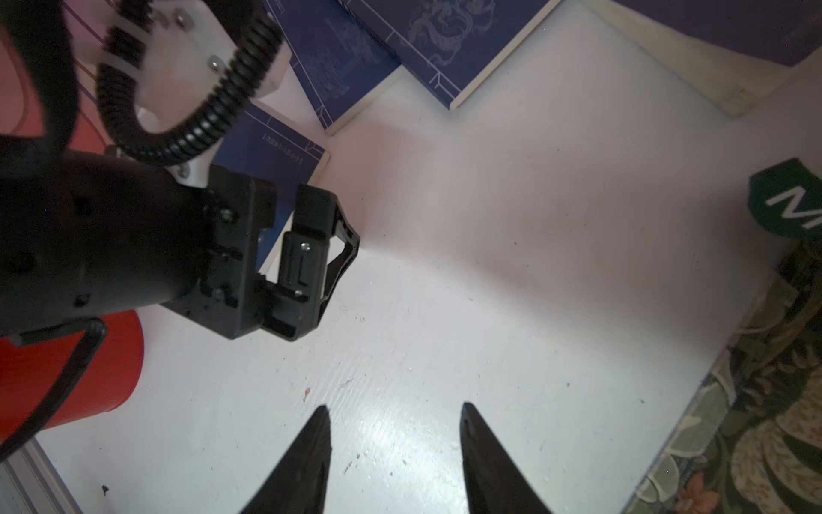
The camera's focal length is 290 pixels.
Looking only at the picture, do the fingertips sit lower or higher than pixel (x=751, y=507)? higher
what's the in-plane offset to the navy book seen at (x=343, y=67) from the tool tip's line left by 1.9 inches / up by 4.4 inches
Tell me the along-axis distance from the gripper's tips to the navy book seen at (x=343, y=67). around 8.3 inches
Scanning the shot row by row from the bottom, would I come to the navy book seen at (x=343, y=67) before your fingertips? no
